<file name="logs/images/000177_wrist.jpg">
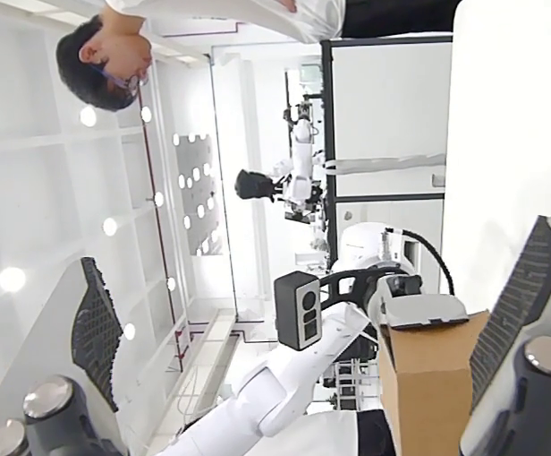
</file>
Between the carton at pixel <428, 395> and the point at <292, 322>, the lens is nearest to the carton at pixel <428, 395>.
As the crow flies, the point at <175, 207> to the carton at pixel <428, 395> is 792cm.
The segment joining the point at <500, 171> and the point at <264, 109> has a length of 717cm.
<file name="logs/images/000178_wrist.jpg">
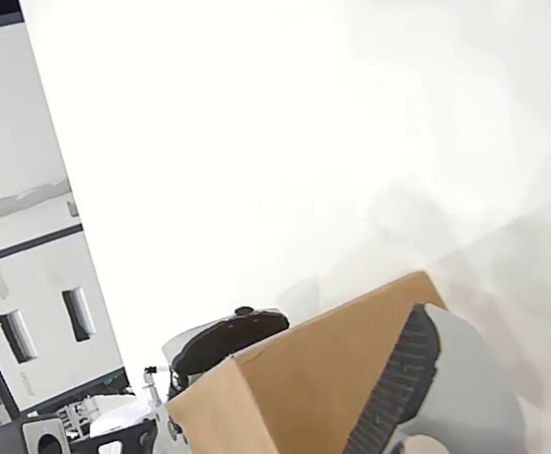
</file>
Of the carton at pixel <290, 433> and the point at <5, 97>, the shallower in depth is the carton at pixel <290, 433>.
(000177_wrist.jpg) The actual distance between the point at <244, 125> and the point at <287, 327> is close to 734cm.
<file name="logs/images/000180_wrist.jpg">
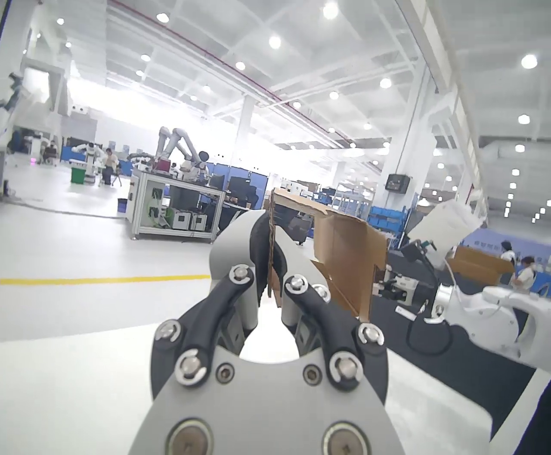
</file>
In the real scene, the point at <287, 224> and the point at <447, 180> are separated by 639cm, point to point.
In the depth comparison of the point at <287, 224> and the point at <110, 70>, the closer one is the point at <287, 224>.
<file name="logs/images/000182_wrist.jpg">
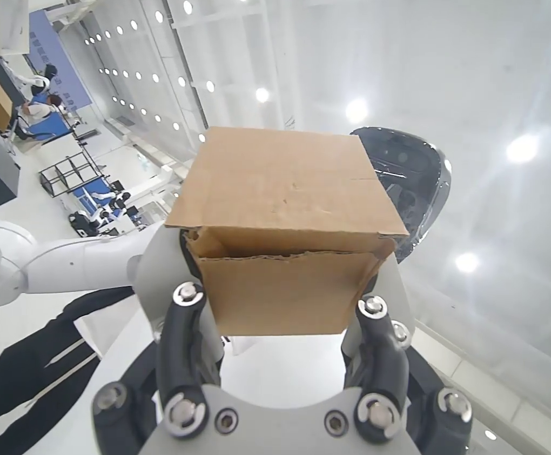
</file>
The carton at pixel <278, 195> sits 10cm from the camera.
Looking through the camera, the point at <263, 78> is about 694cm away.
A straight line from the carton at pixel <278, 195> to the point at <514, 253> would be 781cm long.
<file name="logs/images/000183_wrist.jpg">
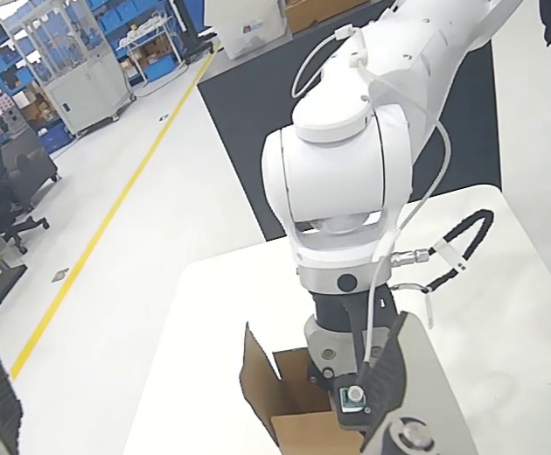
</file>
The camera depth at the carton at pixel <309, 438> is 39cm.
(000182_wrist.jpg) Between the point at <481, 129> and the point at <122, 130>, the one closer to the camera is the point at <481, 129>.
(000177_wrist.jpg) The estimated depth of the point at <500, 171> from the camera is 51cm.
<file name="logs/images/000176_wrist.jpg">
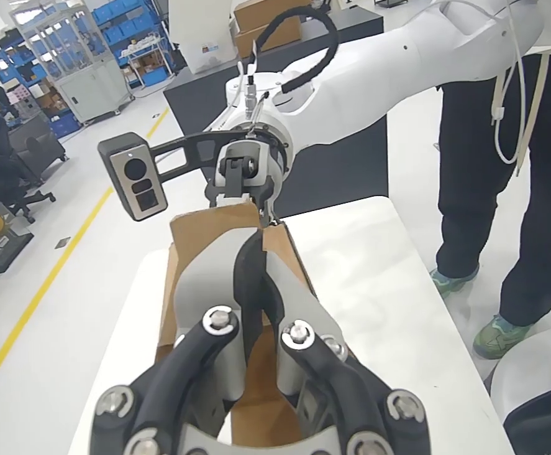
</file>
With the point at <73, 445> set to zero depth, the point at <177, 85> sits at 64cm.
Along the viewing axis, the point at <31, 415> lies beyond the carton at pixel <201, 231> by 103cm.
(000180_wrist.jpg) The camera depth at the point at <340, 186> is 791cm.
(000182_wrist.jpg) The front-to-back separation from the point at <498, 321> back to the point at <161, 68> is 100cm.
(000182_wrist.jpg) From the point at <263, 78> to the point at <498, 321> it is 895cm.
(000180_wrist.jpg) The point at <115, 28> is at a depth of 555cm.
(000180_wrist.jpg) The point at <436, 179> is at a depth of 683cm.
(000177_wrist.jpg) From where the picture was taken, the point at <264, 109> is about 740cm away.
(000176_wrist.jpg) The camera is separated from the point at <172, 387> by 7cm.
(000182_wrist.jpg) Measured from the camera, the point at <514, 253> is 558cm away.
